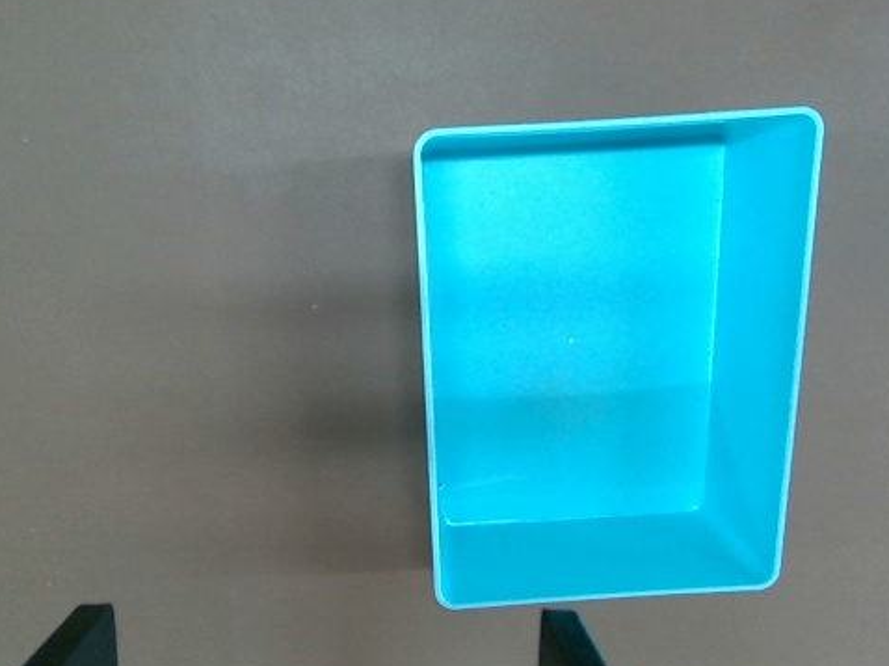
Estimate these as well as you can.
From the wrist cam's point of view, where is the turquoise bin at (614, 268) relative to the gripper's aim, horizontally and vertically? 0.188 meters to the right, then 0.088 meters up.
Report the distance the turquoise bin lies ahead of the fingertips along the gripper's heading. Approximately 0.385 meters.
